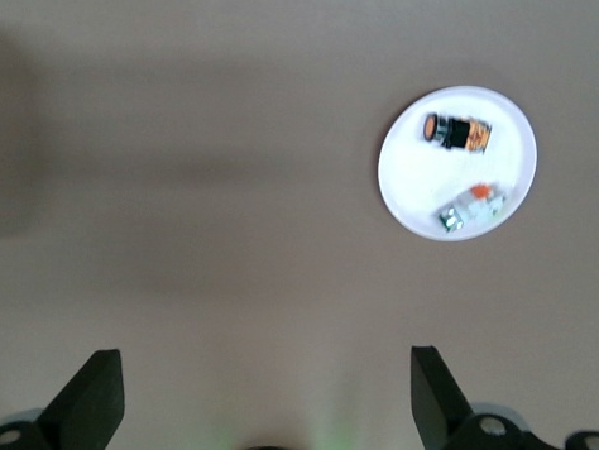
> The white plate seen at 420,173 width in cm? Number only.
18.9
> How much distance separates the camera from the white plate seen at 420,173 in cm? Number only.
58.5
